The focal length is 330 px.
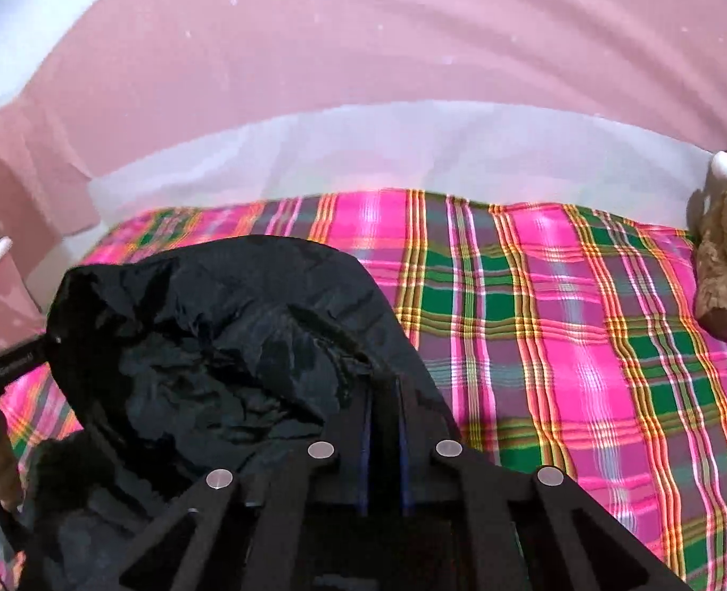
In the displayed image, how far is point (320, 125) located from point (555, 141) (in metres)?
0.37

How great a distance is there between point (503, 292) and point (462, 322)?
0.228 feet

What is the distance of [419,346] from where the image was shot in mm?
321

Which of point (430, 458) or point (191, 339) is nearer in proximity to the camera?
point (430, 458)

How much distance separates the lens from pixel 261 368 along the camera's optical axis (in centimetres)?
17.1

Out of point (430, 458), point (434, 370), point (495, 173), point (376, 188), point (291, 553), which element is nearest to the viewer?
point (291, 553)

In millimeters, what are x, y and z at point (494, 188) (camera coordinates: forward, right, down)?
(477, 209, -174)

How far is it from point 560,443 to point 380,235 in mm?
343

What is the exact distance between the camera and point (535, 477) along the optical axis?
57 mm

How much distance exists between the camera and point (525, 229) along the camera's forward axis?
1.405 ft

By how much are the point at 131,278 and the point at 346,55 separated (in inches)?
16.04

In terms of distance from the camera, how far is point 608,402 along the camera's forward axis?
0.24 meters

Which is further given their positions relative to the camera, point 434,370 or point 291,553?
point 434,370

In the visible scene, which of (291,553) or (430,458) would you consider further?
(430,458)

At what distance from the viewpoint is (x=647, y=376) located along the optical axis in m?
0.25

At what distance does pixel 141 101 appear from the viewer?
464mm

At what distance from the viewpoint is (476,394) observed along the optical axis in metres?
0.27

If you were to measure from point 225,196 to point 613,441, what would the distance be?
27.85 inches

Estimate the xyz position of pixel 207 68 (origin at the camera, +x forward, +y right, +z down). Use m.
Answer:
(0.416, -0.274, -0.390)

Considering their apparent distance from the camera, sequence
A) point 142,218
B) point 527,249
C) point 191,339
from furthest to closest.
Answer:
point 142,218, point 527,249, point 191,339

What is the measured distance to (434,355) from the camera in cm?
31.1

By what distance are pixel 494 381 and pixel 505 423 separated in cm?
4.5

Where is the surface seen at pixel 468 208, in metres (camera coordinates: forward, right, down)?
(0.486, 0.164, -0.137)
